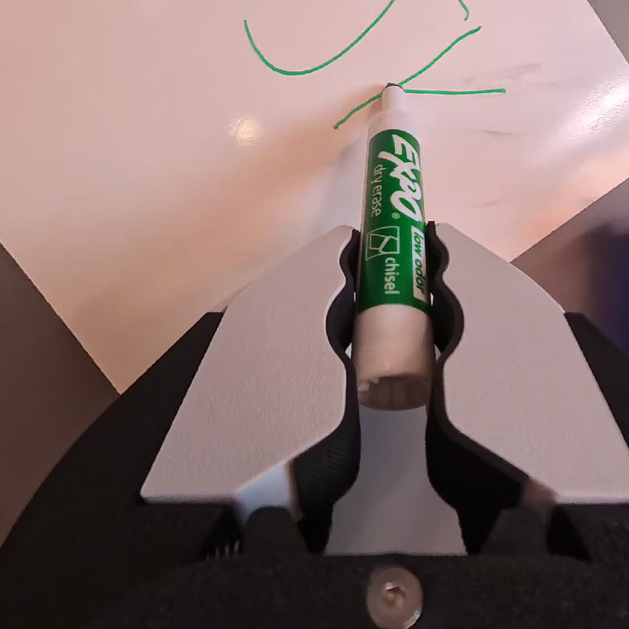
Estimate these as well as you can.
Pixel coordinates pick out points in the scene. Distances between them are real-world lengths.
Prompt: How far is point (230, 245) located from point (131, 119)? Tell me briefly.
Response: It comes to 5.9 centimetres.

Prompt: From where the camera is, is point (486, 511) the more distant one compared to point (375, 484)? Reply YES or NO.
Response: NO.

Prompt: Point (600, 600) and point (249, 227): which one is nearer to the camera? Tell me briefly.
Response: Point (600, 600), I think.

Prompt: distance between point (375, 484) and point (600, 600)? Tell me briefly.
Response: Somewhere around 15.7 centimetres.

